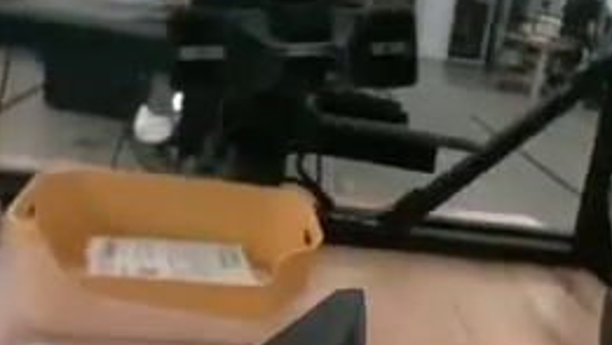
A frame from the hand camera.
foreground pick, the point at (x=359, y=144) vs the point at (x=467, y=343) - The point at (x=467, y=343).
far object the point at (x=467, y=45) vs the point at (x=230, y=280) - The point at (x=467, y=45).
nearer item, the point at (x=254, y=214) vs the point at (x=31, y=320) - The point at (x=31, y=320).
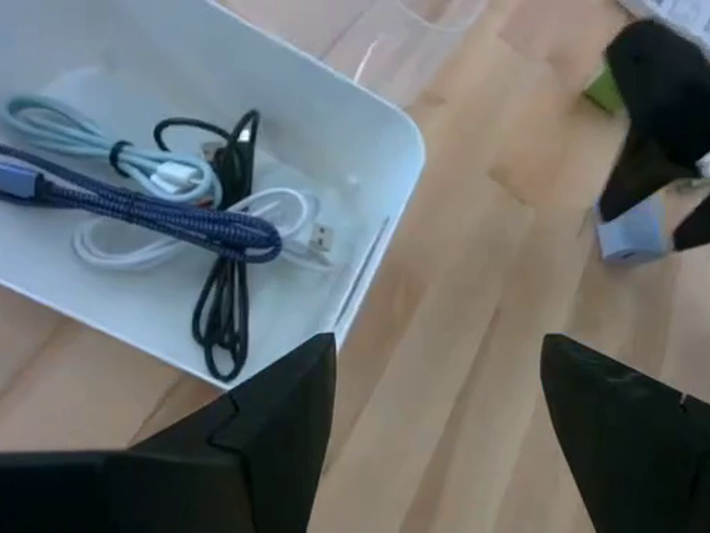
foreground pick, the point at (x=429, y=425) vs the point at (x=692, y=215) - The point at (x=429, y=425).
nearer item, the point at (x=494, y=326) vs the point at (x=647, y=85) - The point at (x=647, y=85).
